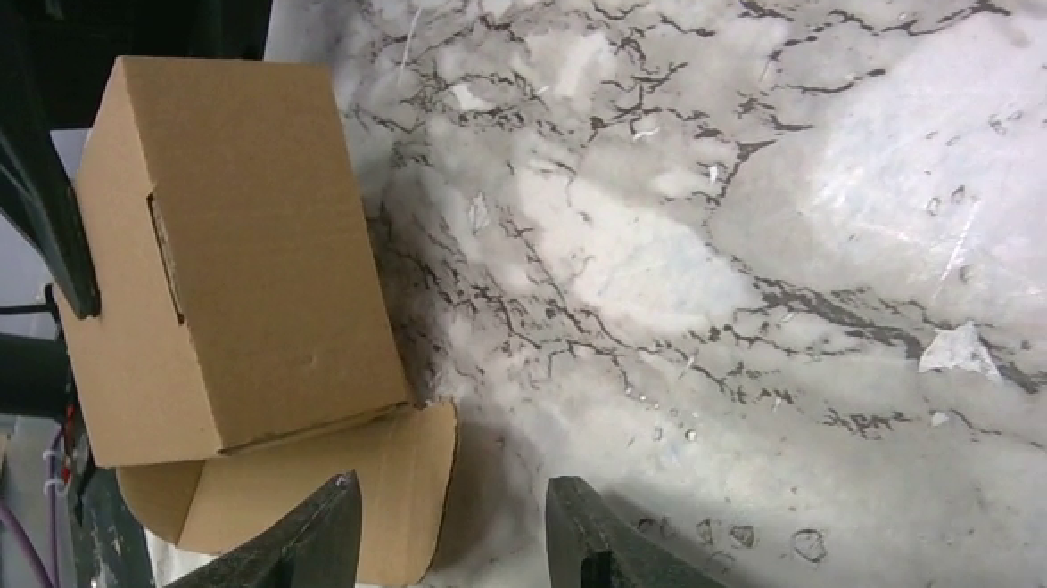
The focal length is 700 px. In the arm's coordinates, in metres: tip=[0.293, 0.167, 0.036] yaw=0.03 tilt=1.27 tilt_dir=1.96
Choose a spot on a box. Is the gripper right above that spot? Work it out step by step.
Box: at (232, 255)
Going straight down, the gripper lands at: (535, 492)
Offset right in the picture ≈ -0.034 m
Offset up in the picture ≈ 0.054 m
Picture right, in the arm's axes = (cos(yaw), sin(yaw)) = (cos(0.03), sin(0.03)) = (1.000, 0.030)
Picture up, in the arm's axes = (-sin(yaw), cos(yaw)) = (-0.030, 1.000)
Move = offset right × picture right + offset up × picture up = -0.034 × (1.000, 0.030) + 0.054 × (-0.030, 1.000) = (-0.036, 0.053) m
New position = tip + move = (0.293, 0.167) + (-0.036, 0.053) = (0.257, 0.220) m
Length of the move = √((-0.036)² + 0.053²) = 0.064 m
Lined up (within 0.02 m)? 0.064 ≥ 0.02, so no
